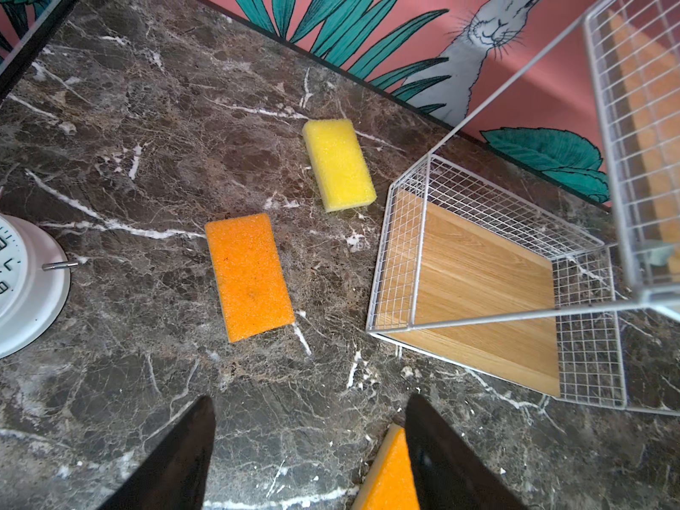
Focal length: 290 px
Is the orange sponge @ <255, 300> to your left, gripper-wise?
A. Yes B. No
A
remaining fingertip advance to the orange sponge @ <255, 300>?
A. 0.08 metres B. 0.12 metres C. 0.05 metres D. 0.17 metres
D
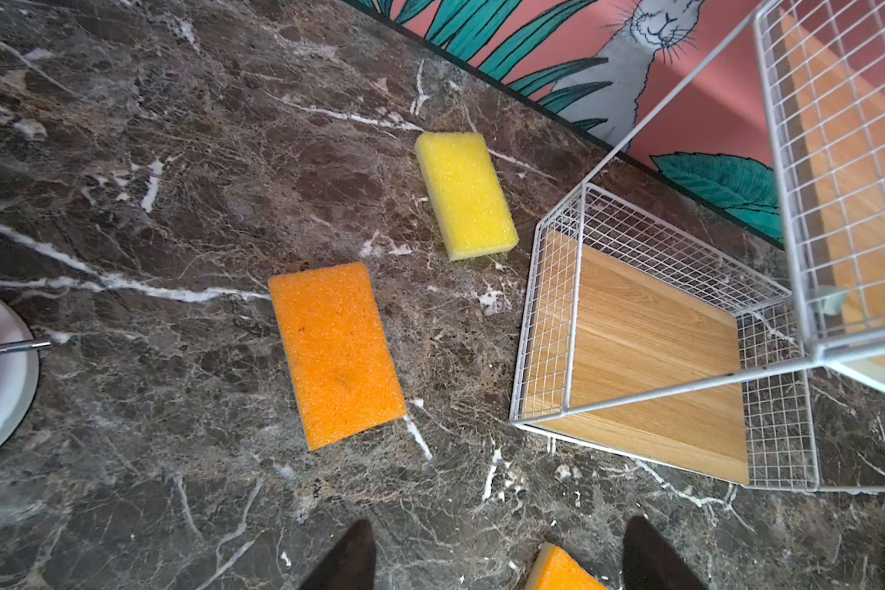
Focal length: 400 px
Is the yellow sponge @ <466, 195> to your left, gripper-wise?
A. No B. Yes
B
remaining fingertip advance to the orange sponge @ <340, 364>?
A. 0.17 metres B. 1.14 metres C. 0.61 metres D. 0.33 metres
A
